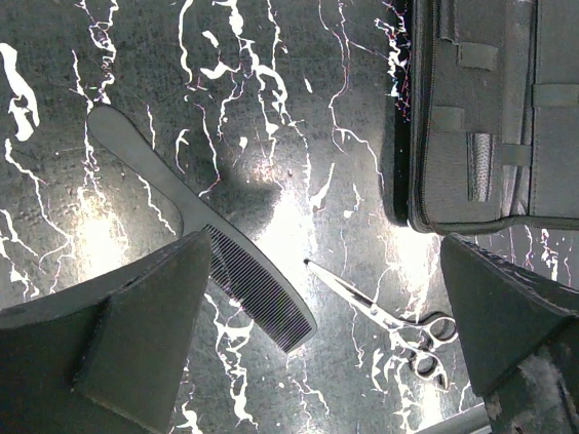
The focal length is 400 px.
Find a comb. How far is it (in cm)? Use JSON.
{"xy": [240, 269], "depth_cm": 27.1}
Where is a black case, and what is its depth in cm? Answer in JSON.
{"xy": [530, 49], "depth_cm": 32.9}
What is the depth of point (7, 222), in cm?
22.4
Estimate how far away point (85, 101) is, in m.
0.231
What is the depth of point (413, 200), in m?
0.288
